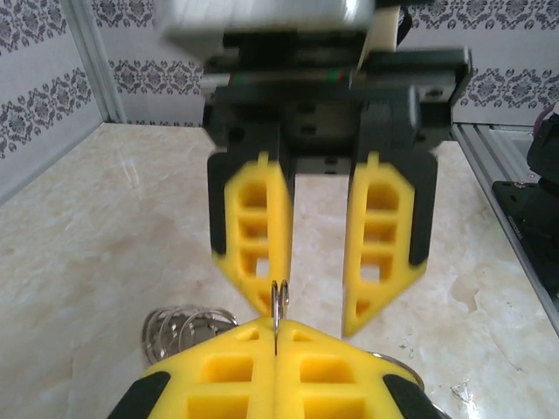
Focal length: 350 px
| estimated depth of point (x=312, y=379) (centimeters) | 7 |
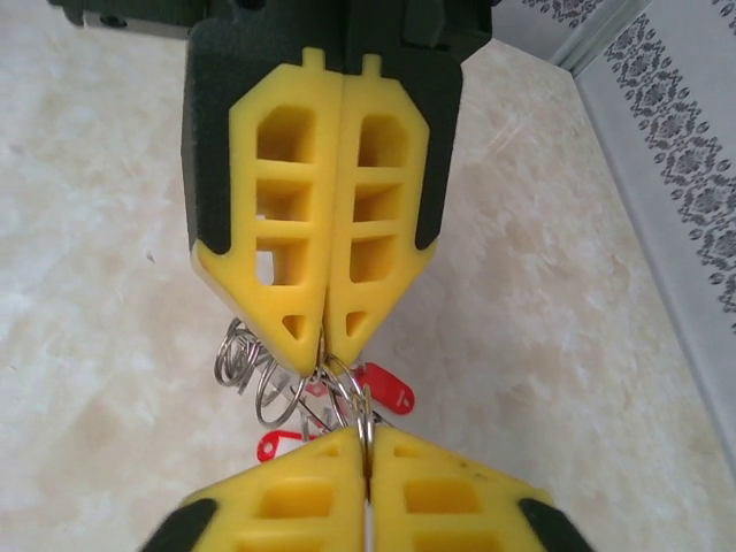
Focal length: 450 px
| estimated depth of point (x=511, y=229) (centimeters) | 46 |
